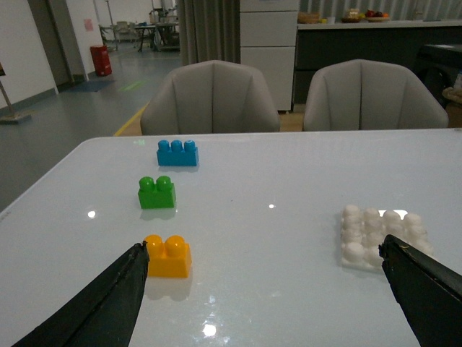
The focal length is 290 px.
**Do the fingers need to come up or go down in the wrist cam's view to aim at the yellow block @ (168,255)?**
Down.

**How far across, left or right, is the yellow block @ (168,255) from the jaws?**
9.4 centimetres left.

**What's the approach distance from the fingertips to the yellow block @ (168,255)?**
21.2 centimetres.

